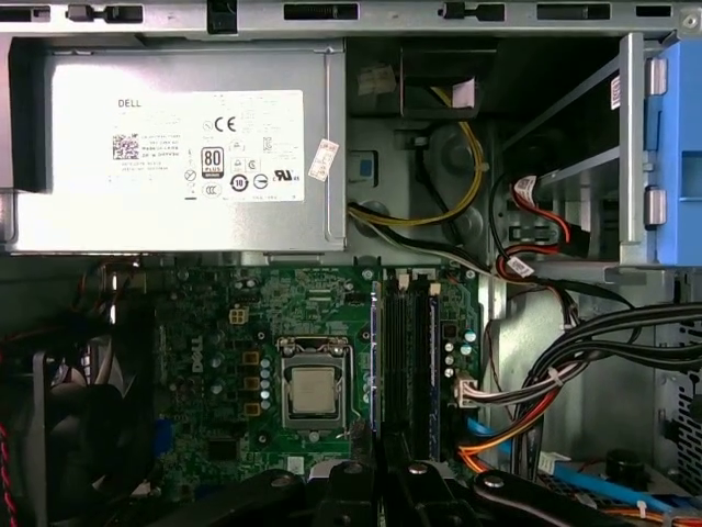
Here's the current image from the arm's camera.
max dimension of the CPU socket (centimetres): 6.5
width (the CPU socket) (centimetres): 4.5
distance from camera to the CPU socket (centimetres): 30.5
